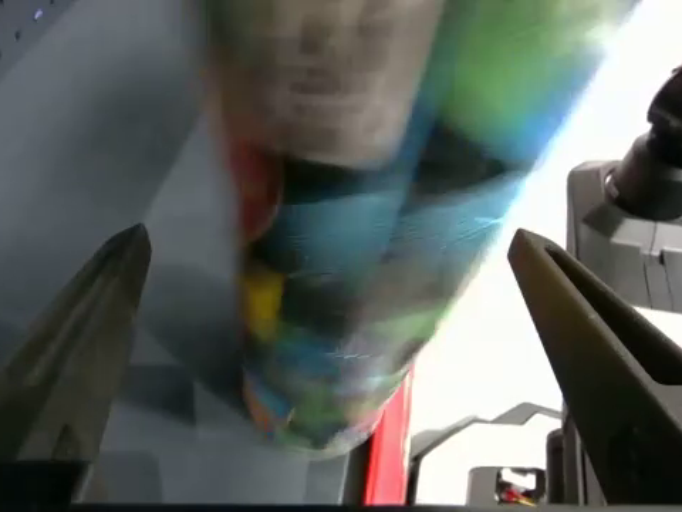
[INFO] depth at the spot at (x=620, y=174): 0.55 m
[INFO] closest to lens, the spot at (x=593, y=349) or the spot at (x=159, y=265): the spot at (x=593, y=349)
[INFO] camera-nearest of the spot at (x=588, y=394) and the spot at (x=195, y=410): the spot at (x=588, y=394)
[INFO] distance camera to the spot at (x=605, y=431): 0.09 m
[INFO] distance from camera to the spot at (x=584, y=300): 0.10 m
